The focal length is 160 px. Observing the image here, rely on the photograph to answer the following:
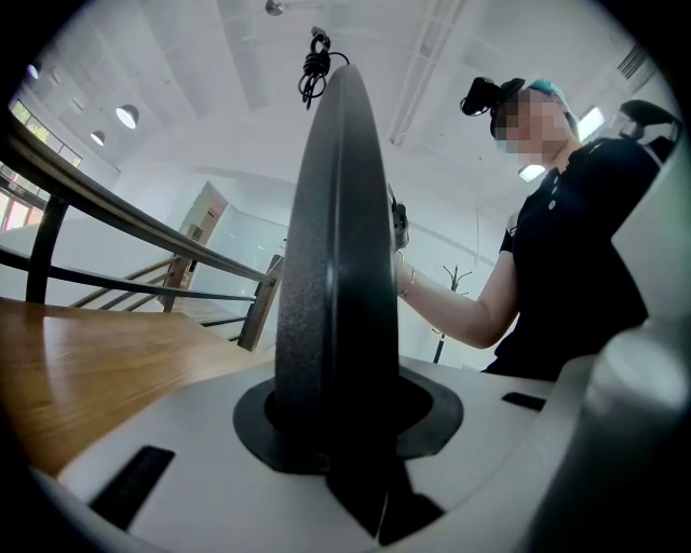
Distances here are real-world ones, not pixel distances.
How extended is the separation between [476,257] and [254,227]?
4.46 metres

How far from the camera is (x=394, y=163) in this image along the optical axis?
197.6 cm

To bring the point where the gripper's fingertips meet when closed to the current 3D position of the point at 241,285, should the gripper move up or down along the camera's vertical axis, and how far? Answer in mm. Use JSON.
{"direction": "down", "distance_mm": 222}

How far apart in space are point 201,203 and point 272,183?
2.21m

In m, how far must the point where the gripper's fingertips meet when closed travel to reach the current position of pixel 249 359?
0.50

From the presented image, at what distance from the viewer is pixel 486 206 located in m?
2.00

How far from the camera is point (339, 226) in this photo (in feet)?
0.23

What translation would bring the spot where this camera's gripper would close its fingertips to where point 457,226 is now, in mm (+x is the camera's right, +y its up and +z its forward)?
(1505, 673, 1783)

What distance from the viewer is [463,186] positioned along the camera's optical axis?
2017mm

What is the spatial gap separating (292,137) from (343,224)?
9.178 feet

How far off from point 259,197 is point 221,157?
129.1 cm

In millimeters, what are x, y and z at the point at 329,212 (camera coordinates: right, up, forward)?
(-7, 28, 73)

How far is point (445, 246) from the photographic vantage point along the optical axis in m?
1.83

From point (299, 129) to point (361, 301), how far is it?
2970mm

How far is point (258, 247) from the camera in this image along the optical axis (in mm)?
3539

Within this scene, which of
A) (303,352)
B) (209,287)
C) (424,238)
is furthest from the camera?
(209,287)

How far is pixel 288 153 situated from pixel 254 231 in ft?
7.61

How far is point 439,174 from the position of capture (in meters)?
2.01

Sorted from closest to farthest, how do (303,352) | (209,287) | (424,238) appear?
1. (303,352)
2. (424,238)
3. (209,287)

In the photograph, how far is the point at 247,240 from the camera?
3533 mm

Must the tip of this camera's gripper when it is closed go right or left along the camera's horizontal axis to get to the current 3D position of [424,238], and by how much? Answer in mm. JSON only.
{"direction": "right", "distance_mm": 957}

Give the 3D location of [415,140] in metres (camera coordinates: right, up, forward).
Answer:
(1.063, 1.980, 1.947)

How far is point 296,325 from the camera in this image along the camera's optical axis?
0.07 metres

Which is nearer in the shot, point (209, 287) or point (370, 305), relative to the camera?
point (370, 305)

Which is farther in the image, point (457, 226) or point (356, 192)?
point (457, 226)

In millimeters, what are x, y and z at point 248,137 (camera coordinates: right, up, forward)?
(-1488, 2102, 1888)

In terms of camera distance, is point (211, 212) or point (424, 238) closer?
point (424, 238)
